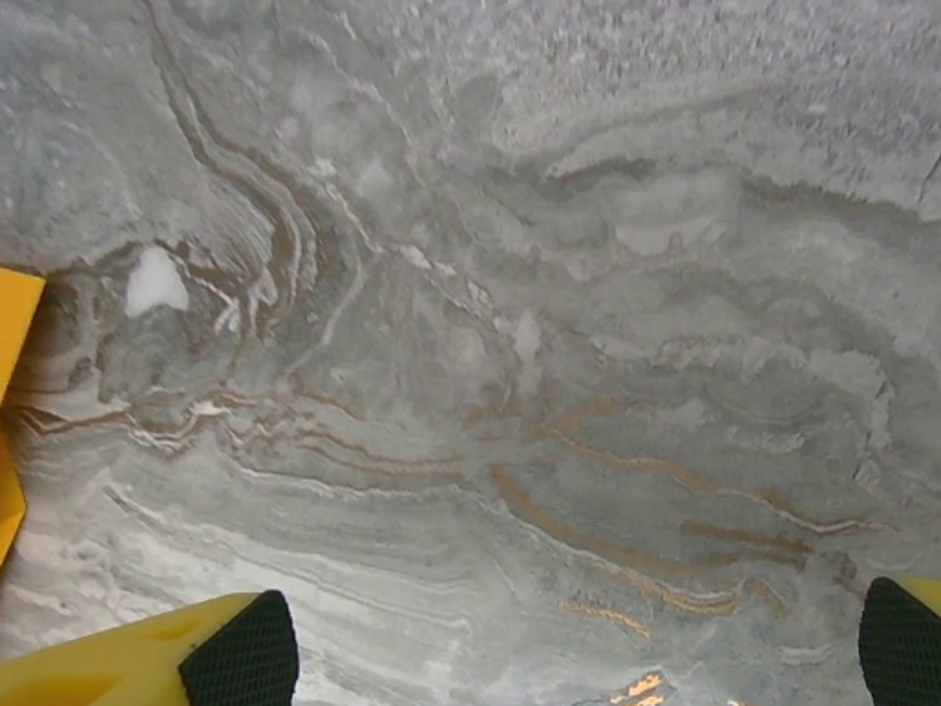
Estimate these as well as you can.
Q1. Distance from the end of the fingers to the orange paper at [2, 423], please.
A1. 0.190 m

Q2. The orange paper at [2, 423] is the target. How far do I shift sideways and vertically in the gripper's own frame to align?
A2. left 0.158 m, down 0.030 m

